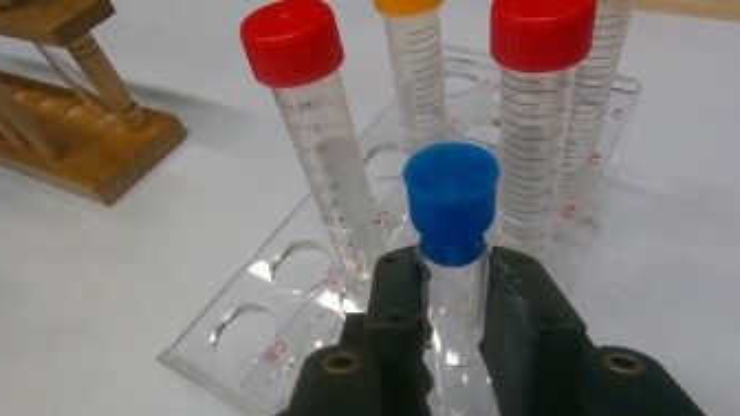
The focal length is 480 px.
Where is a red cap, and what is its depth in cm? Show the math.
Pixel: (289, 34)
Edge pixels: (247, 54), (337, 31)
Size in the image = √((337 - 247)² + (54 - 31)²) = 93 px
Actual size ≈ 2.0 cm
Distance = focal length · actual size / size in the image = 480 · 2.0 / 93 = 10.3 cm
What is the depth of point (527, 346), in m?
0.073
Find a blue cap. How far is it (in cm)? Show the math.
Pixel: (450, 170)
Edge pixels: (451, 144), (451, 265)
Size in the image = 265 - 144 = 121 px
Actual size ≈ 1.8 cm
Distance = focal length · actual size / size in the image = 480 · 1.8 / 121 = 7.1 cm
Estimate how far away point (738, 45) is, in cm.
28.8
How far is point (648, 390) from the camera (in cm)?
6.4
